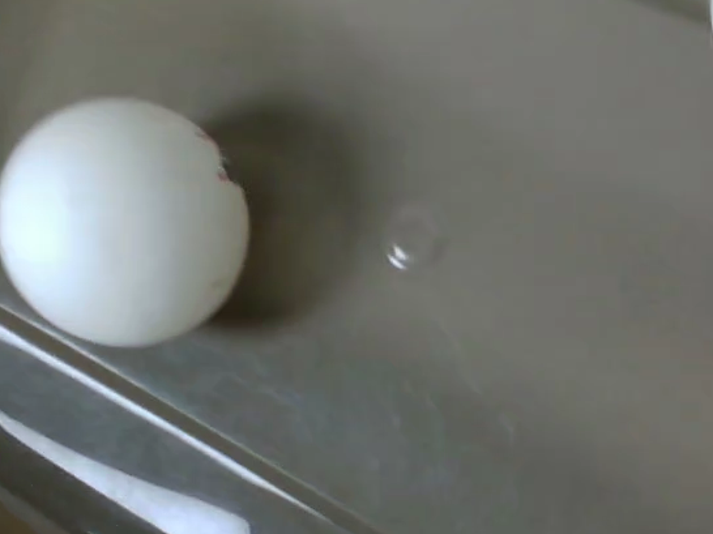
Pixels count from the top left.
1. For a two-finger grasp, how wide is the ball at (120, 200)?
~3.7 cm
2. Tell me how far into the scene the ball at (120, 200) sits, measured from the camera.
~17.4 cm
